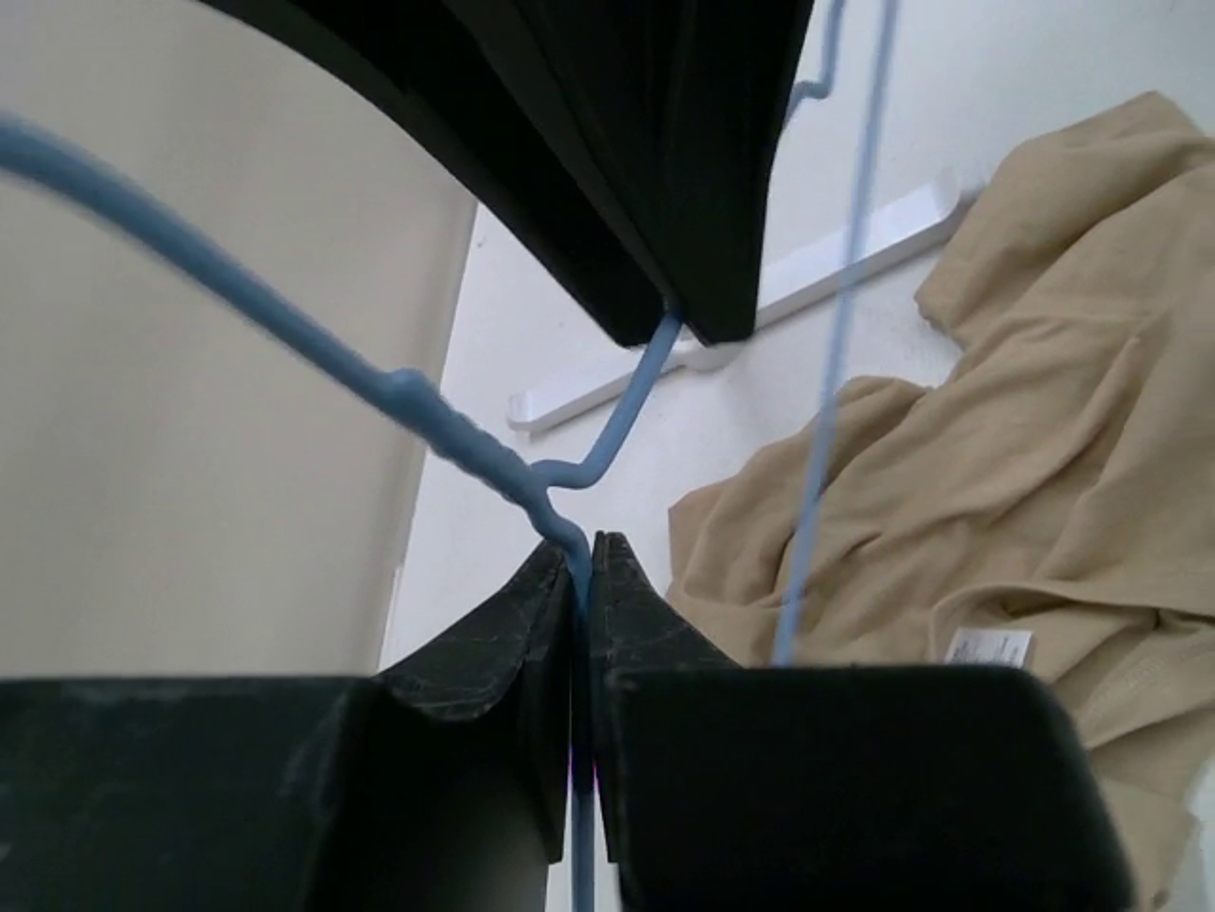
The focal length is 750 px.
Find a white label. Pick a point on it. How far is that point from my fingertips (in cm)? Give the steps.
Where the fingertips would meet: pixel (583, 547), depth: about 14.9 cm
White label: pixel (976, 646), depth: about 31.9 cm
Forward = object depth - fingertip depth = 31.9 - 14.9 = 17.0 cm
Right of the fingertips: about 16.3 cm
Down from the fingertips: about 6.2 cm
Total distance = sqrt(forward^2 + right^2 + down^2) = sqrt(17.0^2 + 16.3^2 + 6.2^2) = 24.4 cm
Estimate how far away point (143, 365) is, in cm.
57.2
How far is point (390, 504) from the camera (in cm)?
72.3
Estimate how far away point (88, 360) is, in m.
0.543
